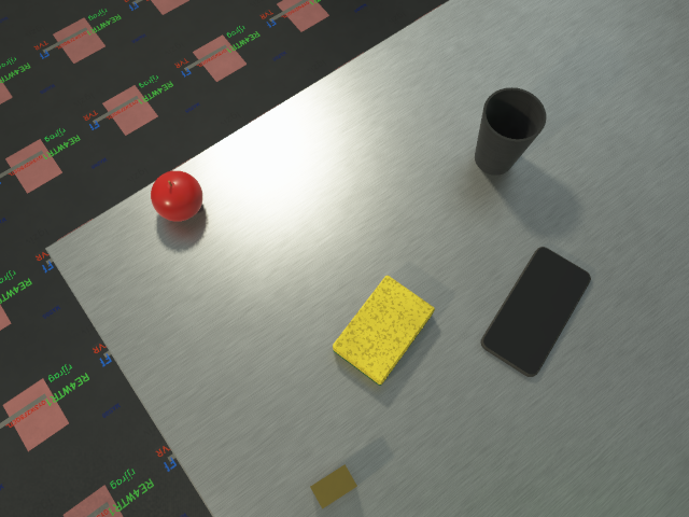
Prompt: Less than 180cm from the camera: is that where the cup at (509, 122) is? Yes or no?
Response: yes

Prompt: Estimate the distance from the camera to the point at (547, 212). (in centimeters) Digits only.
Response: 79.4

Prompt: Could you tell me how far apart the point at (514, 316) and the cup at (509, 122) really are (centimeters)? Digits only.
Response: 24.7

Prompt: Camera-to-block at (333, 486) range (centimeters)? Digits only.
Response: 64.2

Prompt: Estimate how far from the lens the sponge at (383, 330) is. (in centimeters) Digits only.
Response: 71.2

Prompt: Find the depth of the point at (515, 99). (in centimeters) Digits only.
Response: 75.1

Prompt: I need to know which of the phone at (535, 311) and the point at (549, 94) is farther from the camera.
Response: point at (549, 94)

